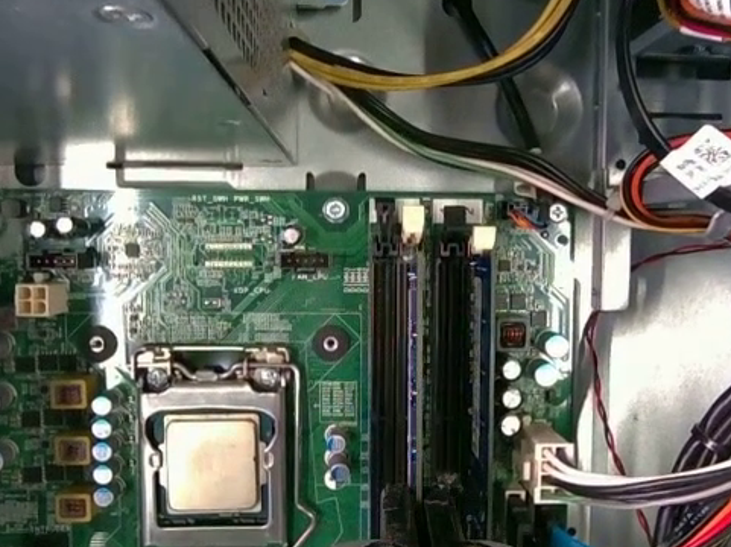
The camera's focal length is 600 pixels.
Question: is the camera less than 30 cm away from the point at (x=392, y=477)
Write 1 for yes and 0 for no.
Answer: 1

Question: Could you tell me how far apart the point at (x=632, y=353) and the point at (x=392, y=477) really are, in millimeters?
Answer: 99 mm.

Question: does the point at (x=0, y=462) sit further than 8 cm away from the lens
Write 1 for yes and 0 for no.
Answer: 1

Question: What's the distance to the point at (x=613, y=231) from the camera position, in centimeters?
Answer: 20.3 cm.

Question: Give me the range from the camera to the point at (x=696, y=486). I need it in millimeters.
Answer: 150 mm.

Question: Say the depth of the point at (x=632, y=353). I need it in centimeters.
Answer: 21.6 cm.

